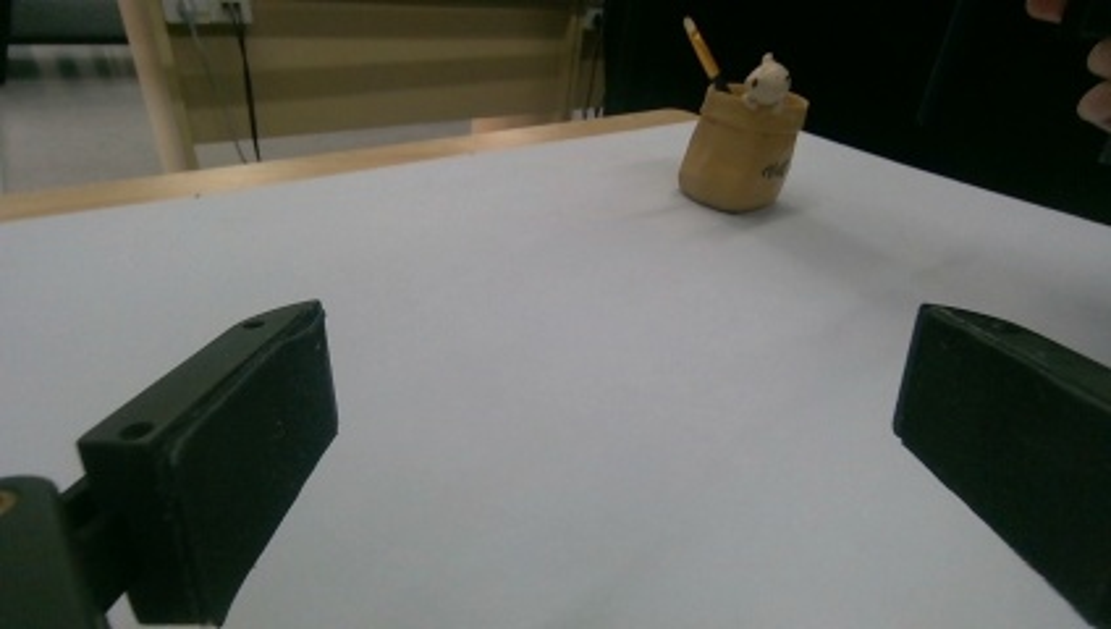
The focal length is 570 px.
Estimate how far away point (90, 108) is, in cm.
246.3
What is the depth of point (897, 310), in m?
0.324
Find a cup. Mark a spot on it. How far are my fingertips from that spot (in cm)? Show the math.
Where the fingertips would meet: pixel (603, 352), depth ≈ 11.4 cm
Cup: pixel (742, 155), depth ≈ 39.6 cm
Ahead = object depth − fingertip depth = 39.6 − 11.4 = 28.2 cm
Right of the fingertips ≈ 12.1 cm
Down from the fingertips ≈ -11.8 cm
Total distance = √(ahead² + right² + down²) = √(28.2² + 12.1² + (-11.8)²) = 32.9 cm
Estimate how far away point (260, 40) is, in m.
1.340
